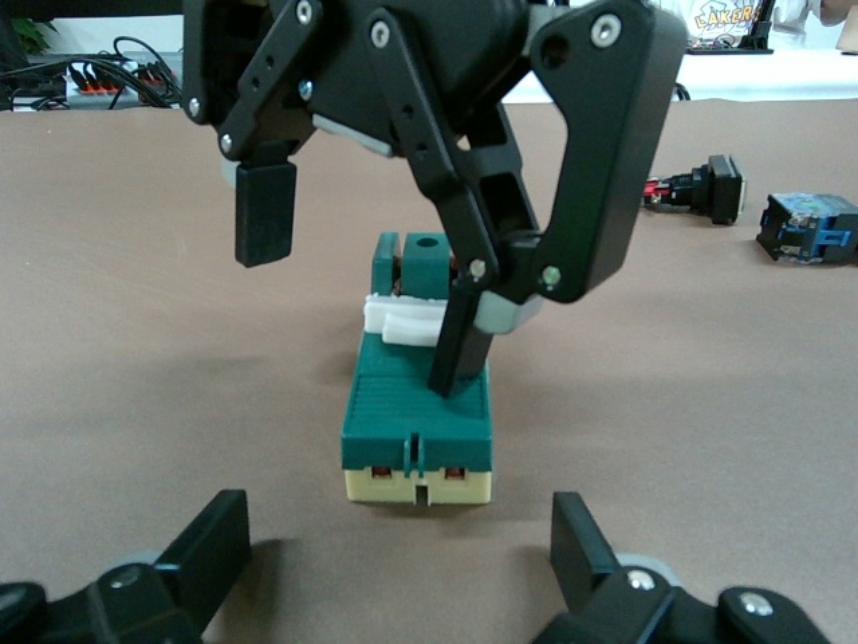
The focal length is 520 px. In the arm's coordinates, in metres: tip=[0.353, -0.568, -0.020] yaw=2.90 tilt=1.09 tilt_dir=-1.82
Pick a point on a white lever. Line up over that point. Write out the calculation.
White lever: at (404, 321)
Going straight down, the gripper lands at: (400, 524)
Error right in the picture: about 0.002 m
Error up in the picture: about 0.033 m
Picture right, in the arm's axes = (cos(yaw), sin(yaw)) = (cos(2.90), sin(2.90)) = (-0.971, 0.239)
Picture up, in the arm's axes = (-sin(yaw), cos(yaw)) = (-0.239, -0.971)
Move = error right * picture right + error up * picture up = 0.002 * (-0.971, 0.239) + 0.033 * (-0.239, -0.971) = (-0.010, -0.032) m
Target = tip + move = (0.353, -0.568) + (-0.010, -0.032) = (0.343, -0.600) m
Distance to move = sqrt((-0.010)^2 + (-0.032)^2) = 0.034 m
Lined up before moving (within 0.02 m)? 0.034 >= 0.02, so no
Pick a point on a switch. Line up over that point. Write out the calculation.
Switch: at (418, 417)
Going straight down, the gripper lands at: (400, 524)
Error right in the picture: about 0.007 m
Error up in the picture: about 0.007 m
Picture right, in the arm's axes = (cos(yaw), sin(yaw)) = (cos(2.90), sin(2.90)) = (-0.971, 0.239)
Picture up, in the arm's axes = (-sin(yaw), cos(yaw)) = (-0.239, -0.971)
Move = error right * picture right + error up * picture up = 0.007 * (-0.971, 0.239) + 0.007 * (-0.239, -0.971) = (-0.008, -0.005) m
Target = tip + move = (0.353, -0.568) + (-0.008, -0.005) = (0.345, -0.573) m
Distance to move = sqrt((-0.008)^2 + (-0.005)^2) = 0.009 m
Lined up before moving (within 0.02 m)? 0.009 < 0.02, so yes
